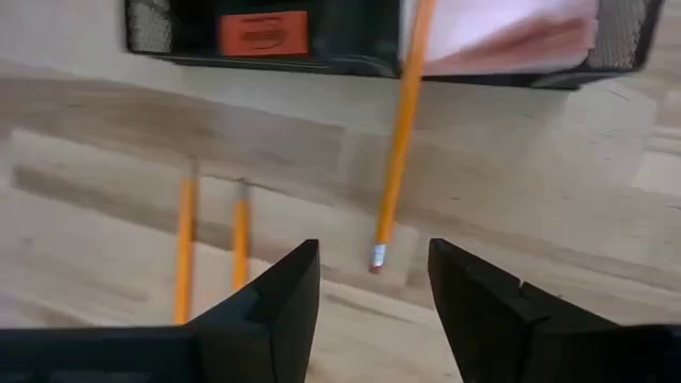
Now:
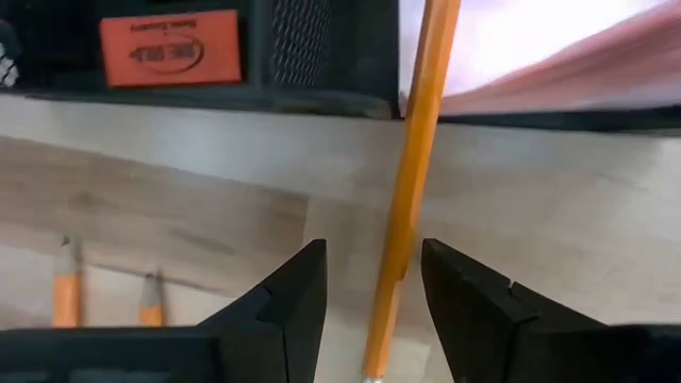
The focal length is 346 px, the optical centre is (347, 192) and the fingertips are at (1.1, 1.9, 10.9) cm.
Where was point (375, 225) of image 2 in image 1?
[384, 146]
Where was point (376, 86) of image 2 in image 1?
[387, 54]
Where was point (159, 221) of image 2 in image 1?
[248, 145]
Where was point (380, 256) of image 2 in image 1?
[386, 168]
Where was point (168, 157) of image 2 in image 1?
[257, 103]
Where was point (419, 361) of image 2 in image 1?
[413, 239]
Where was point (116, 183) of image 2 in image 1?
[222, 120]
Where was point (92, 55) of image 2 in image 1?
[210, 36]
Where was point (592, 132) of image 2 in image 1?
[521, 87]
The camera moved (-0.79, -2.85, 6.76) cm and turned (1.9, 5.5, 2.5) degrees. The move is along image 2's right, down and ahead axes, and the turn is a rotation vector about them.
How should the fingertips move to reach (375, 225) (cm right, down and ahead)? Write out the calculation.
Same point in image 1: (384, 146)
Lens distortion: small
Corrected for the turn = (384, 146) rotated by (-1.9, -5.5, -2.5) degrees = (349, 157)
Disparity in y = 157 - 225 = -68 px
Pixels from centre = 157 - 192 = -35 px
Depth = (focal length × move down - pixels from centre × move ahead) / disparity = (346 × (-2.85) - (-35) × 6.76) / (-68) = (-986.1 - (-236.6)) / (-68) = -749.5 / (-68) = 11.0 cm
Right of the camera = (x - centre x) × depth / focal length = (375 - 347) × 11.0 / 346 = 0.9 cm
Down from the camera = (y - centre y) × depth / focal length = (225 - 192) × 11.0 / 346 = 1.0 cm
From the fingertips = (right, down, depth) - fingertips = (0.9, 1.0, 11.0) - (1.1, 1.9, 10.9) = (-0.2, -0.9, 0.1) cm
Is that point where the fingertips would close? yes
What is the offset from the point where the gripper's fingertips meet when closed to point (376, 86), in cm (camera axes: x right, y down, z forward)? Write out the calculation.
Same point in image 1: (387, 54)
Lens distortion: small
Corrected for the turn = (387, 54) rotated by (-1.9, -5.5, -2.5) degrees = (348, 67)
Disparity in x = 348 - 376 = -28 px
Pixels from centre = 348 - 347 = 1 px
Depth = (focal length × move right - pixels from centre × move ahead) / disparity = (346 × (-0.79) - 1 × 6.76) / (-28) = (-273.34 - 6.76) / (-28) = -280.1 / (-28) = 10.0 cm
Right of the camera = (x - centre x) × depth / focal length = (376 - 347) × 10.0 / 346 = 0.8 cm
Down from the camera = (y - centre y) × depth / focal length = (86 - 192) × 10.0 / 346 = -3.1 cm
From the fingertips = (right, down, depth) - fingertips = (0.8, -3.1, 10.0) - (1.1, 1.9, 10.9) = (-0.3, -5.0, -0.9) cm
Is that point where the fingertips would close? no
